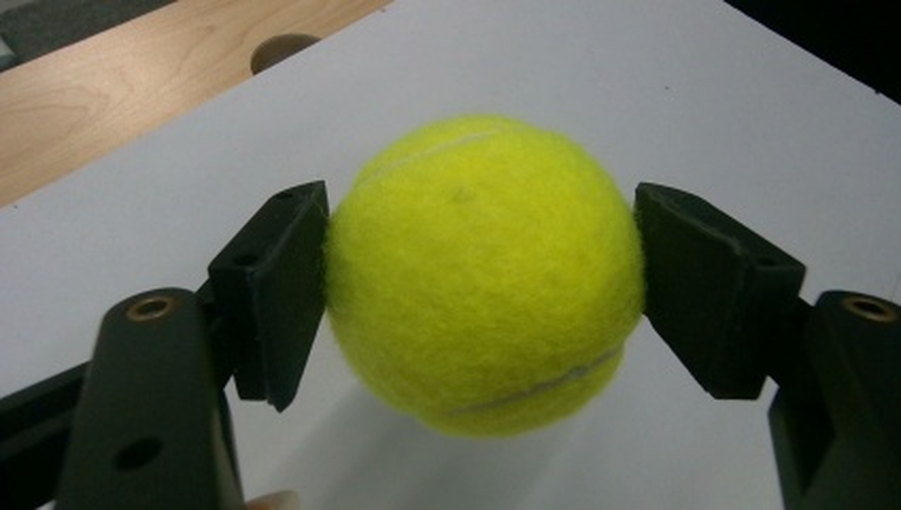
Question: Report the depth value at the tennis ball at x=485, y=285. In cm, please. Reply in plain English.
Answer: From the lens, the tennis ball at x=485, y=285 is about 8.5 centimeters away.

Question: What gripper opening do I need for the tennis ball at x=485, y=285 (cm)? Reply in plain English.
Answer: Side to side, the width of the tennis ball at x=485, y=285 is about 6.8 centimeters.

